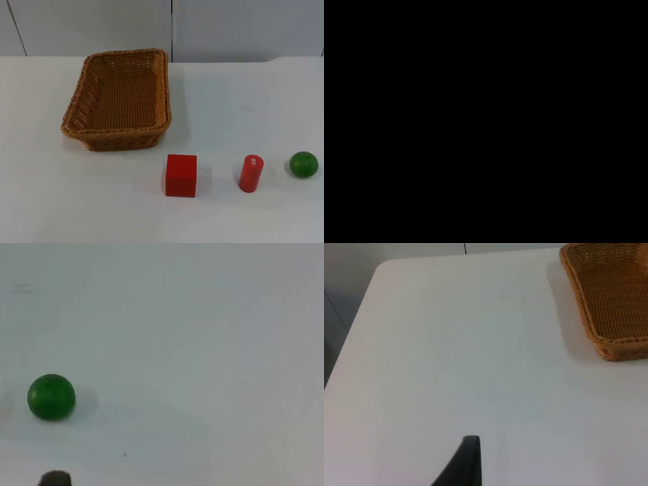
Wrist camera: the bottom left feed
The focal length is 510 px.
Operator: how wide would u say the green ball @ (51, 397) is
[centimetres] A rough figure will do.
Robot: 4 centimetres wide.
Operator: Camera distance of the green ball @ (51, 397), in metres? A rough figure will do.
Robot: Around 0.44 metres.
